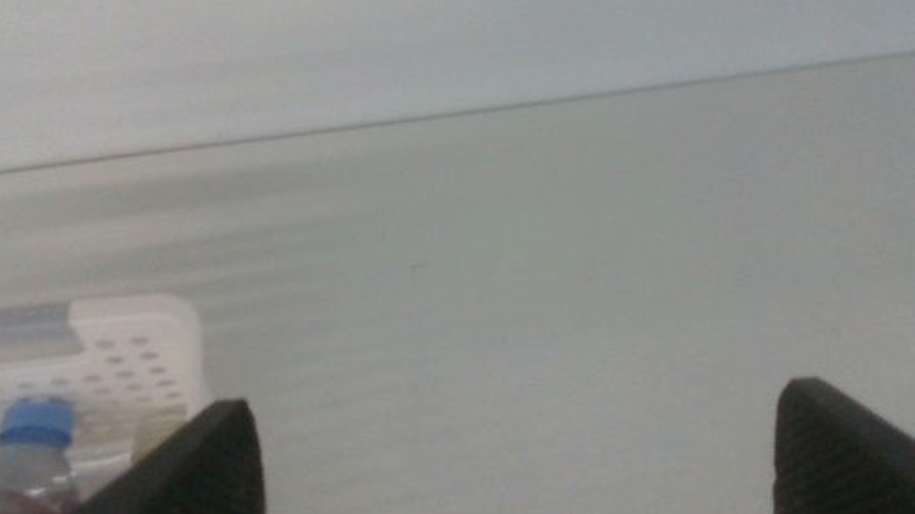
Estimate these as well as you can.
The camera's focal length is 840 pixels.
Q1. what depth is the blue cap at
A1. The blue cap sits about 424 mm away.

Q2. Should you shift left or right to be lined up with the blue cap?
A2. Left, as far as I can tell.

